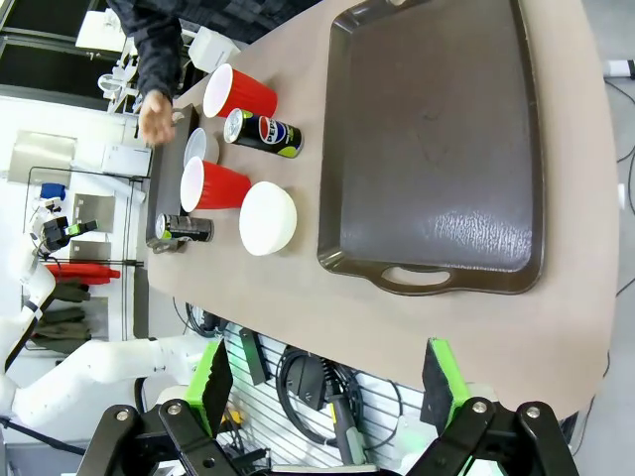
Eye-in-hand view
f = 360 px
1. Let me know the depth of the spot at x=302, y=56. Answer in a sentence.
From where the picture was taken, the spot at x=302, y=56 is about 0.568 metres away.
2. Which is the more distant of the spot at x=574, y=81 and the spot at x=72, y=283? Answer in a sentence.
Between the spot at x=574, y=81 and the spot at x=72, y=283, the object deeper in the scene is the spot at x=72, y=283.
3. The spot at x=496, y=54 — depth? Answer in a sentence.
The photo places the spot at x=496, y=54 at a depth of 0.322 metres.
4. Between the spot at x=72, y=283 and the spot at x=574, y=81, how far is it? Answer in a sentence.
Taking depth into account, the spot at x=574, y=81 and the spot at x=72, y=283 are 4.136 metres apart.
